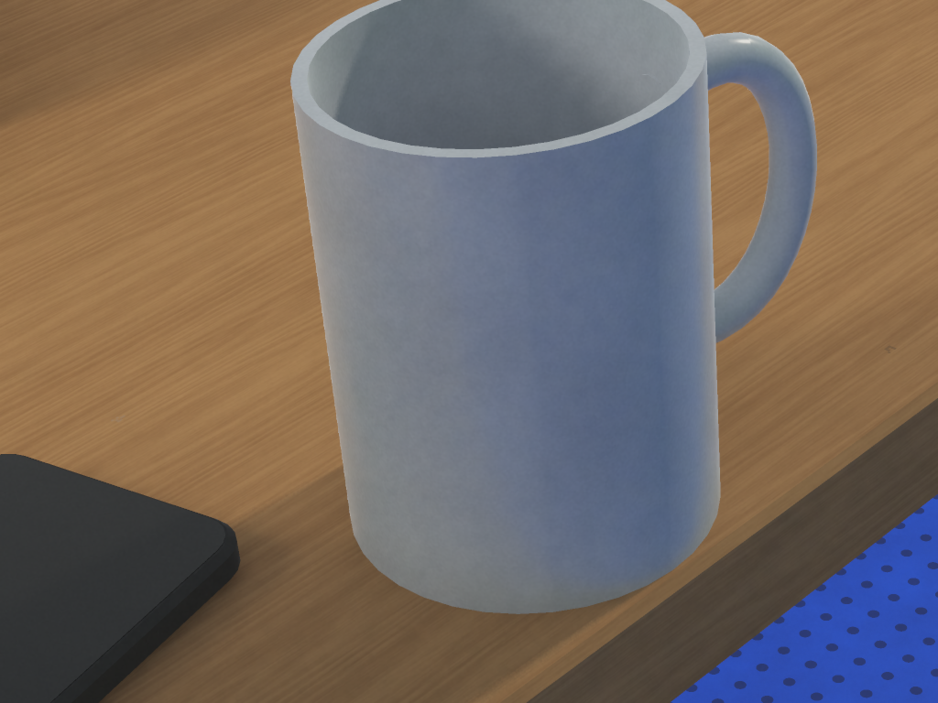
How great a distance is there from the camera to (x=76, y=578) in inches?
17.91

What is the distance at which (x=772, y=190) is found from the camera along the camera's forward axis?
0.482m

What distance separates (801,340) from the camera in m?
0.520

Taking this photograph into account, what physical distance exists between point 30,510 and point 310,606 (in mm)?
64

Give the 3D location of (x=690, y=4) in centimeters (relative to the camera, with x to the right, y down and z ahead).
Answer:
(6.4, -10.0, 67.4)

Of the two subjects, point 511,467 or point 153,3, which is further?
point 153,3

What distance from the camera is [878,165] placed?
1.918 feet

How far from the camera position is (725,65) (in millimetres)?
452

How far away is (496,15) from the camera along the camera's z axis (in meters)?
0.459

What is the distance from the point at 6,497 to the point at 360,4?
0.259 m

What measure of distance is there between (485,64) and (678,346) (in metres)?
0.074

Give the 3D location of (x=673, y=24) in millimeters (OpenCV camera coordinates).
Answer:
(38, -61, 435)

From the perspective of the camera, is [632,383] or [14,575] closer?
[632,383]

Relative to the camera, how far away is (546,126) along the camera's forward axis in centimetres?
47.1

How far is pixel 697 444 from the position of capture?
44.9cm

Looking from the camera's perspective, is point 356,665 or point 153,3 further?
point 153,3

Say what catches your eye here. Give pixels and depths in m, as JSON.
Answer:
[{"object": "mug", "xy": [533, 283], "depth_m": 0.408}]

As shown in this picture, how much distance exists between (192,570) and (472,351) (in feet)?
0.257
